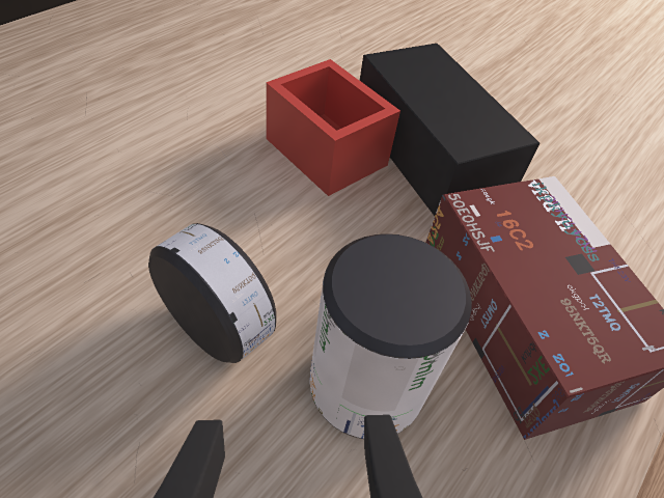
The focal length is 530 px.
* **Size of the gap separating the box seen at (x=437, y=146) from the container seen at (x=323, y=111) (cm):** 0.7
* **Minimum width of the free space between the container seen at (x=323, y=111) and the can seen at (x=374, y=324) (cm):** 13.6
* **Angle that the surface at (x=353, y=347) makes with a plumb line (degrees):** 1
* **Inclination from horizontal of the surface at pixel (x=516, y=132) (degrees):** 0
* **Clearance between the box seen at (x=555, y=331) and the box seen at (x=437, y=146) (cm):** 2.8
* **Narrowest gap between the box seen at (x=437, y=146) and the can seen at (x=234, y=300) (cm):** 18.0
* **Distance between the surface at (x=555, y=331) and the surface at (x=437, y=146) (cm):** 17.3
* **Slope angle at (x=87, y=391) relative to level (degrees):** 0
